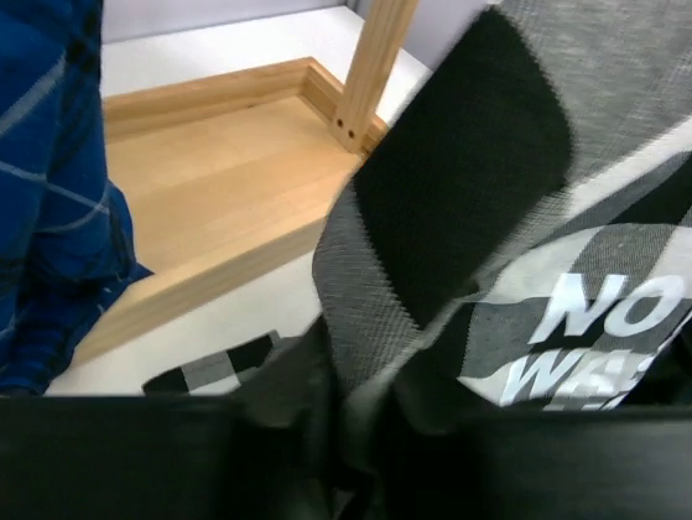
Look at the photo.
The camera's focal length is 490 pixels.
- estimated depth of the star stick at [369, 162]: no star stick in view
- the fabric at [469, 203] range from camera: 8.2 centimetres
